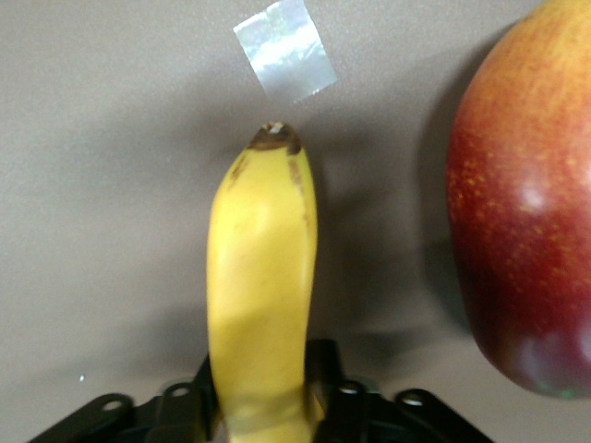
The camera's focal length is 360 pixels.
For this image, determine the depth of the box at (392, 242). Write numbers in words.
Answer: Not in the image
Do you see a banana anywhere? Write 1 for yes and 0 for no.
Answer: 1
